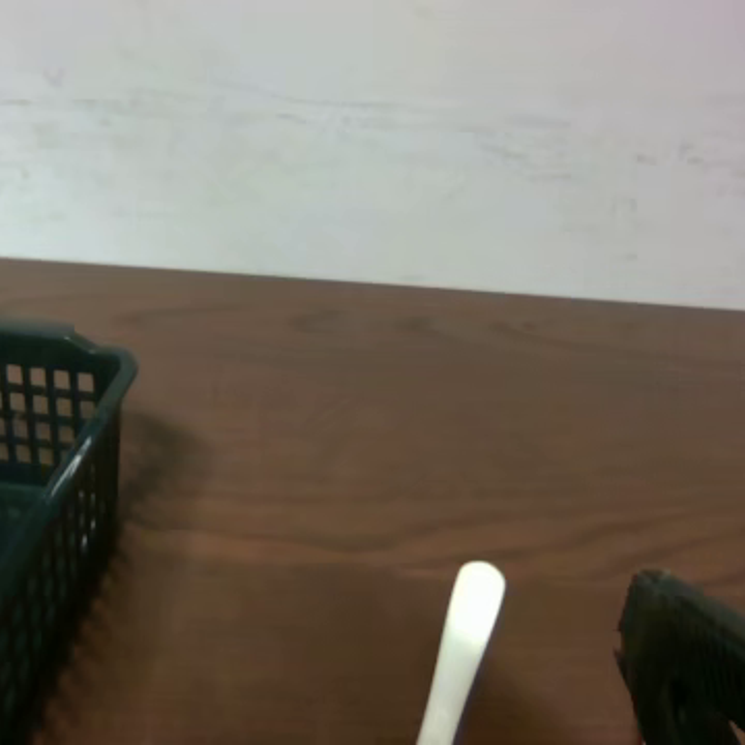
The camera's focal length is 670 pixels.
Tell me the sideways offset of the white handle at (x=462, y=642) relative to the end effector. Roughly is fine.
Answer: 0.07 m to the right
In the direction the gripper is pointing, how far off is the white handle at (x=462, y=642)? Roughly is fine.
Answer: around 0.14 m
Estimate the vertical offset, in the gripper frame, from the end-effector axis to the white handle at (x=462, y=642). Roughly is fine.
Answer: 0.15 m down
